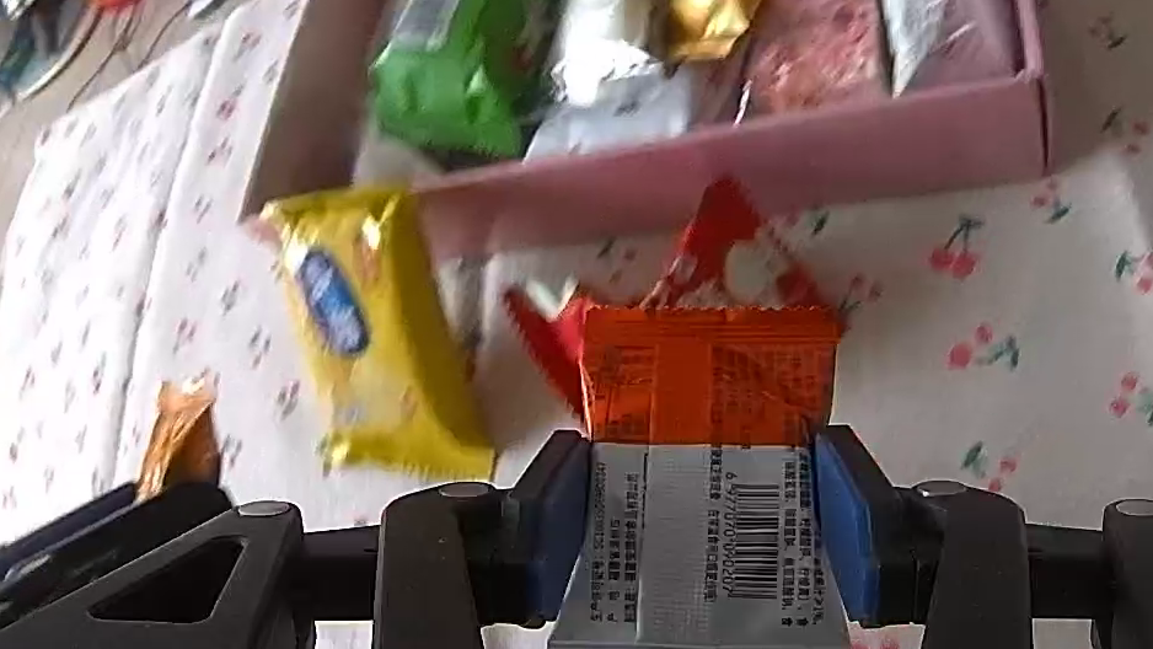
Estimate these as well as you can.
Is the red-orange packet at column 665, row 376 nearer to the camera than the pink box, or the other way round?
A: the red-orange packet B: the pink box
A
What distance is there between the pink box at column 986, row 132 and the red-orange packet at column 665, row 376?
A: 5 in B: 7 in
A
Determine whether the red-orange packet at column 665, row 376 is narrower than 2 in.
A: No B: Yes
B
